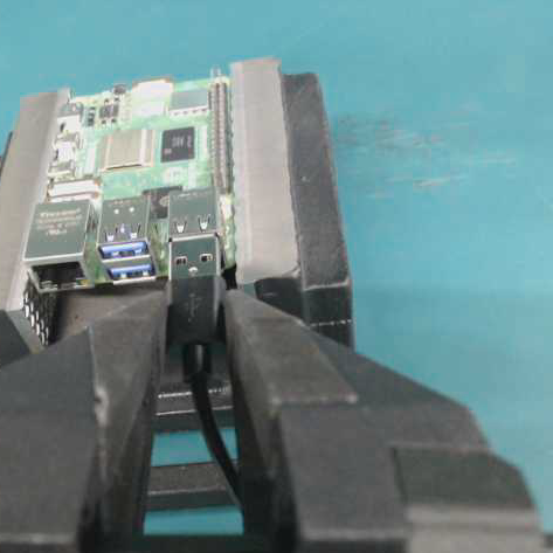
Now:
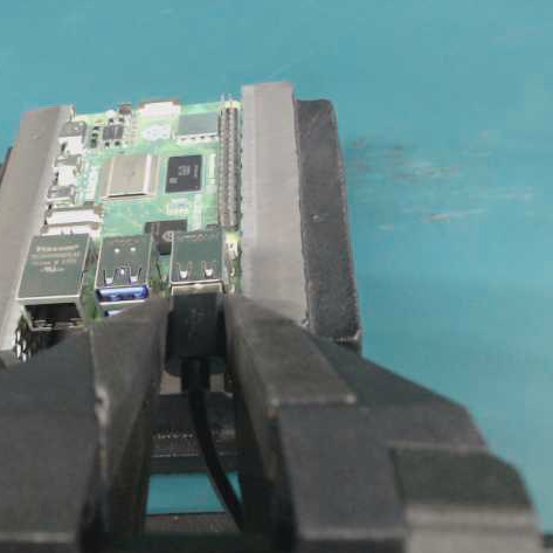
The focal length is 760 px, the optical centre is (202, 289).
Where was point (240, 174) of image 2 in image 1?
[231, 142]
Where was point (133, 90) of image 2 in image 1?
[127, 82]
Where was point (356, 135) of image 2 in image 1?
[343, 112]
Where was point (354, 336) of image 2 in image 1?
[345, 281]
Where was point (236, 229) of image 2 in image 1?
[229, 191]
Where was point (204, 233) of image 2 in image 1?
[198, 191]
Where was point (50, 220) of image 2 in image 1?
[52, 192]
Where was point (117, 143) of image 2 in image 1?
[113, 120]
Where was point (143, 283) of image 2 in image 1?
[142, 238]
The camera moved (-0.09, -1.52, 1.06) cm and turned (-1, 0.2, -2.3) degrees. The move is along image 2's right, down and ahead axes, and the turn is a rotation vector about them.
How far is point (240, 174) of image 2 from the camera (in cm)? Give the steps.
Same point in image 1: (231, 142)
Lens distortion: small
Corrected for the turn = (231, 142) rotated by (1, -0.2, 2.3) degrees = (235, 129)
Shift in y = 129 - 174 = -45 px
Pixels from centre = 129 - 289 = -160 px
Depth = (focal length * move down - pixels from centre * move ahead) / shift = (760 * (-1.52) - (-160) * 1.06) / (-45) = (-1155.2 - (-169.6)) / (-45) = -985.6 / (-45) = 21.9 cm
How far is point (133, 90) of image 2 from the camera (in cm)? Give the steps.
Same point in image 1: (127, 82)
Lens distortion: small
Corrected for the turn = (127, 82) rotated by (1, -0.2, 2.3) degrees = (133, 65)
Shift in y = 65 - 90 = -25 px
Pixels from centre = 65 - 289 = -224 px
Depth = (focal length * move down - pixels from centre * move ahead) / shift = (760 * (-1.52) - (-224) * 1.06) / (-25) = (-1155.2 - (-237.44)) / (-25) = -917.76 / (-25) = 36.7 cm
